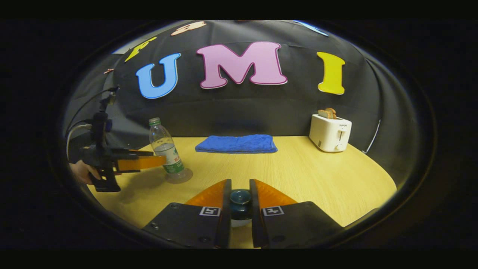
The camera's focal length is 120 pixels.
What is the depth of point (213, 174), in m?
0.363
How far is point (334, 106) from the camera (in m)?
0.470
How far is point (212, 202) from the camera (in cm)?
8.5
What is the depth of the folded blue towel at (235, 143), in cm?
54.9
